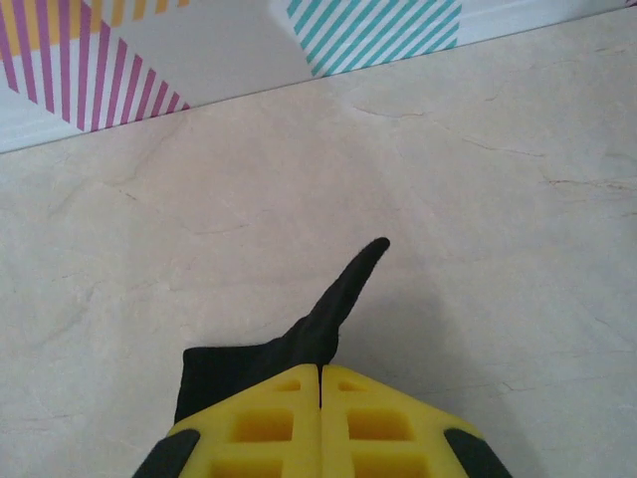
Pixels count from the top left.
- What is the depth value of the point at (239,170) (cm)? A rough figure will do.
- 25 centimeters.
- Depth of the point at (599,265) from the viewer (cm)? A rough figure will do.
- 19 centimeters.
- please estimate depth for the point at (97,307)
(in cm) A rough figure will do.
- 26 centimeters.
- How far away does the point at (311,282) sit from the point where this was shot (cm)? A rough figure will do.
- 23 centimeters.
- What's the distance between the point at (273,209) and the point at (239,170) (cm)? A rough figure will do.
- 4 centimeters.
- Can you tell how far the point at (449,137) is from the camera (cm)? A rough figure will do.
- 22 centimeters.
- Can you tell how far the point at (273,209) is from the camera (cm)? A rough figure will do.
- 24 centimeters.
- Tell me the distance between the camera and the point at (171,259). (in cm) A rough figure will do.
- 25 centimeters.
